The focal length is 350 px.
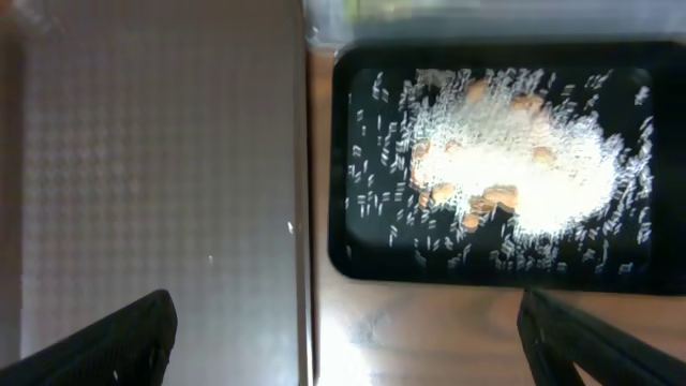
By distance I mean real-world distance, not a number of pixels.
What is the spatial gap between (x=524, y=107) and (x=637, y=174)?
10.5cm

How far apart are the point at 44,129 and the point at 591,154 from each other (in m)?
0.499

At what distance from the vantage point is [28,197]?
0.335 m

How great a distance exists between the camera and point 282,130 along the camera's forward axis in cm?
31.3

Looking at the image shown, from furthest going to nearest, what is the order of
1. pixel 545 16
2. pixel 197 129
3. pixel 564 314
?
pixel 197 129 → pixel 545 16 → pixel 564 314

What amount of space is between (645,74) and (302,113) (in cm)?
28.7

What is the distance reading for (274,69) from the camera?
315mm

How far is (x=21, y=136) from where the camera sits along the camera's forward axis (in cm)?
33.7

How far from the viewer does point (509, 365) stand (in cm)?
29.2

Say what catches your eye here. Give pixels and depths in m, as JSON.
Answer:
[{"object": "rice", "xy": [515, 162], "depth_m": 0.289}]

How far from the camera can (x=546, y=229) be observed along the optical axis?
287 millimetres

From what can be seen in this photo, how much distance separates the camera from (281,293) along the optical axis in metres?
0.309

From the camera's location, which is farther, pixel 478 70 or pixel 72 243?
pixel 72 243

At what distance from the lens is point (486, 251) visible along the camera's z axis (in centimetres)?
29.2

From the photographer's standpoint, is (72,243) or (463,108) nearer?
(463,108)

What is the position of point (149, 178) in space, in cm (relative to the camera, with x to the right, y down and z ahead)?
(-17.8, -1.2, 32.4)

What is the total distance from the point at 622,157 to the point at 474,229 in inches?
5.26

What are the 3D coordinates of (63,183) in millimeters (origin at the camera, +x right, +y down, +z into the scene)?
(-266, -7, 332)
